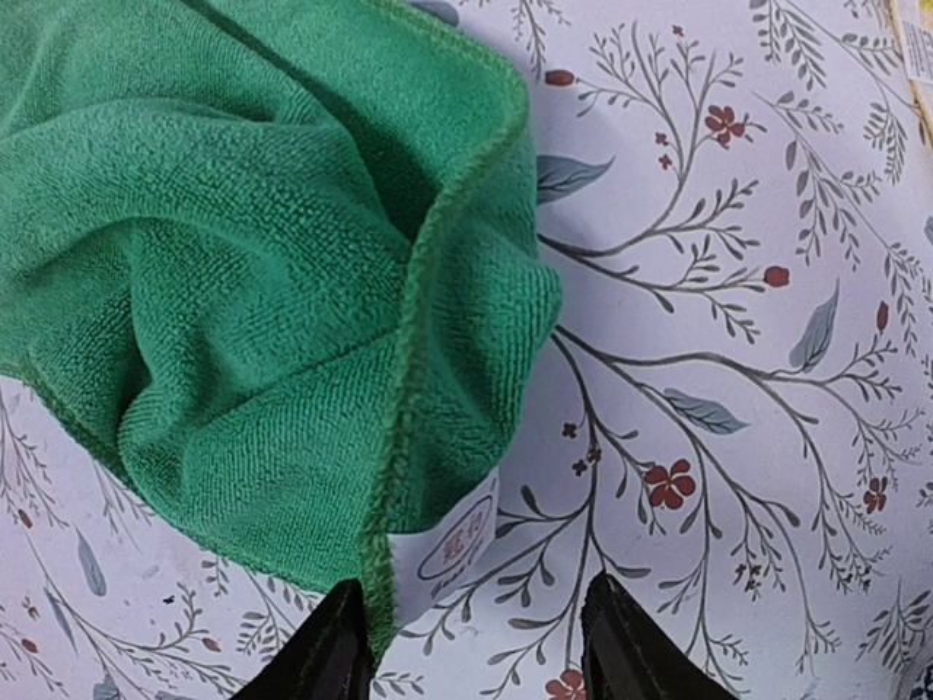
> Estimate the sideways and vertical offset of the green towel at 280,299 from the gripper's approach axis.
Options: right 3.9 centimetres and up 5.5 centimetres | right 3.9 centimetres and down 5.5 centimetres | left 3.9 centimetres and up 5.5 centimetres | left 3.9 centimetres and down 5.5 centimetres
left 3.9 centimetres and up 5.5 centimetres
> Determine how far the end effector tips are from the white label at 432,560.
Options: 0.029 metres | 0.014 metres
0.014 metres
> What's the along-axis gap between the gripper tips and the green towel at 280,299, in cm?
2.7 centimetres
